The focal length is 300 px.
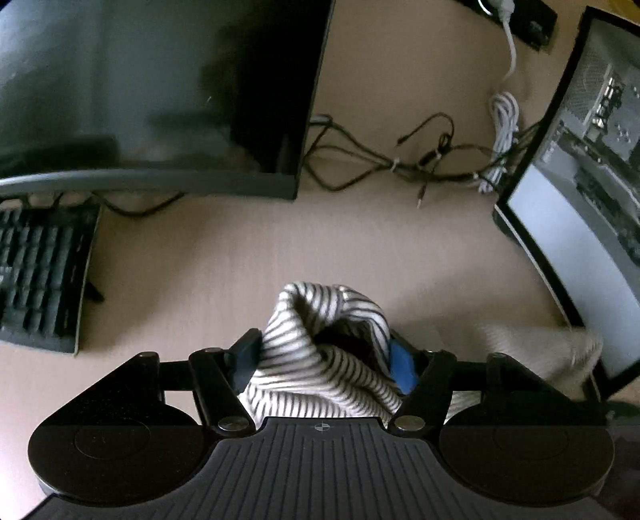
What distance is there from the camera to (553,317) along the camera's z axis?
12.12 inches

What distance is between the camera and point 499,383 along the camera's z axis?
75mm

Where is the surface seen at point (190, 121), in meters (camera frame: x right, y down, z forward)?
(-0.081, -0.089, 0.159)

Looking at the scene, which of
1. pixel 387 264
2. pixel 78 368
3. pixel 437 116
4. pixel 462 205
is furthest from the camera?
pixel 462 205

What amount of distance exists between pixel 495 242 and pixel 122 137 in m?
0.456

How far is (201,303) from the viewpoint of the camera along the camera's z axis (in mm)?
232

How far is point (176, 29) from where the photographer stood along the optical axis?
0.384ft

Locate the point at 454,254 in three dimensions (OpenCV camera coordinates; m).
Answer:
(0.165, -0.013, 0.342)

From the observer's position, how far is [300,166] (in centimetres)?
19.1

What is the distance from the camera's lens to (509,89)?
0.334 metres

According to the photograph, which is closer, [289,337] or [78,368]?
[289,337]

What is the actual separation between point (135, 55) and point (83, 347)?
8.37 inches

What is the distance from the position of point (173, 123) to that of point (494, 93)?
1.422ft

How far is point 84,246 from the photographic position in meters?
0.192

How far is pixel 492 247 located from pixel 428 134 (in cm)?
18.5

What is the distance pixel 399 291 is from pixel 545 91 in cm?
44.6

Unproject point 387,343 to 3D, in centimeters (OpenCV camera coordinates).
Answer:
(3.3, 3.8, 13.9)

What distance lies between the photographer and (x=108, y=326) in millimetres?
194

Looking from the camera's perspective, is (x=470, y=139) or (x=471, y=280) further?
(x=470, y=139)

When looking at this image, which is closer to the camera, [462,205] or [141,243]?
[141,243]

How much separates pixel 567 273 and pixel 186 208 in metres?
0.477

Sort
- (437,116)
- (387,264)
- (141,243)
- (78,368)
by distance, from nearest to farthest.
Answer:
1. (78,368)
2. (141,243)
3. (387,264)
4. (437,116)

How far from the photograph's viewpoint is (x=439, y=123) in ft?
1.207
